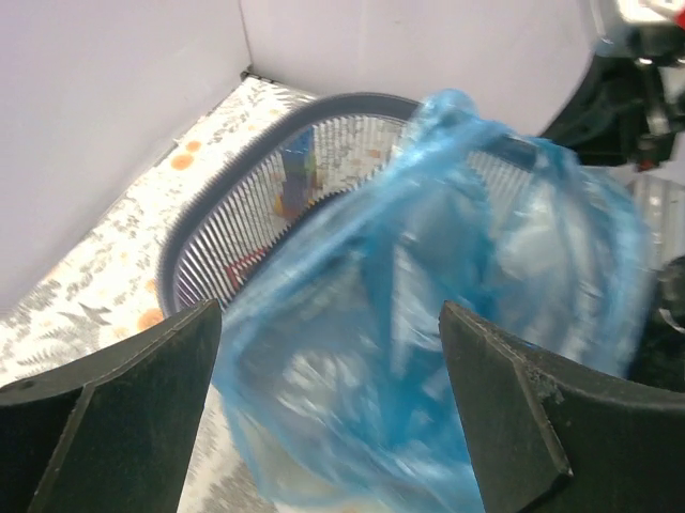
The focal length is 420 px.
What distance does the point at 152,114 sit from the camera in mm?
682

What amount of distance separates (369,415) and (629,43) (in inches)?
9.26

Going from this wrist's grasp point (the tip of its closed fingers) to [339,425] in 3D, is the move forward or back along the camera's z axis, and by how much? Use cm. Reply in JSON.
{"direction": "forward", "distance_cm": 4.2}

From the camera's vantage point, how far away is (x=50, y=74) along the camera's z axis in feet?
1.69

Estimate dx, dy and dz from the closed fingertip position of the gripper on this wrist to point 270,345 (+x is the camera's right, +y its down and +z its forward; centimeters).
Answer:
(-3.0, 2.4, 5.5)

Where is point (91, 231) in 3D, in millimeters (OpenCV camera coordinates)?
(-364, -44, 624)

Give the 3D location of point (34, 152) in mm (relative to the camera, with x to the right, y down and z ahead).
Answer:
(-382, -138, 529)

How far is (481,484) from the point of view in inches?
4.29

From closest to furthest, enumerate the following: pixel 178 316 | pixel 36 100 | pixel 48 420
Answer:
pixel 48 420, pixel 178 316, pixel 36 100

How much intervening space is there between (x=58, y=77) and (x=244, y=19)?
1.277 ft

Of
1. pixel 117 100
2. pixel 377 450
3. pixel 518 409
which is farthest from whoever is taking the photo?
pixel 117 100

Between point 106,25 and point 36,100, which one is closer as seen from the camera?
point 36,100

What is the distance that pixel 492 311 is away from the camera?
0.798 ft

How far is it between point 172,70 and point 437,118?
574mm

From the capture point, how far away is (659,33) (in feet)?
0.69

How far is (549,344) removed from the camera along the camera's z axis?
0.23 m

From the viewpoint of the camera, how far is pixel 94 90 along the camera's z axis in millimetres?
575

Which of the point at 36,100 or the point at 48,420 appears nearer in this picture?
the point at 48,420

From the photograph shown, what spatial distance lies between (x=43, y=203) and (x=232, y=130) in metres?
0.32

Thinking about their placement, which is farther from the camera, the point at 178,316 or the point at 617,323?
the point at 617,323

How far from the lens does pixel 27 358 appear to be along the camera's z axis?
1.694 ft

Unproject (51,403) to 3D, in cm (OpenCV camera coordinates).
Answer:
(-4.2, 2.1, 6.1)

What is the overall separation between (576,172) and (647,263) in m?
0.07

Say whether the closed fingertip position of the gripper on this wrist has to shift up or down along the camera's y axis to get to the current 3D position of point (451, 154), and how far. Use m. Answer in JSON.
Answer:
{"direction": "up", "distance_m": 0.081}

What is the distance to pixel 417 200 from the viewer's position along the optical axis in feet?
0.75

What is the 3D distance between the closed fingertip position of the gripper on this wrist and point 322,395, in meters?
0.07

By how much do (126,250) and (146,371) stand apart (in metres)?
0.58
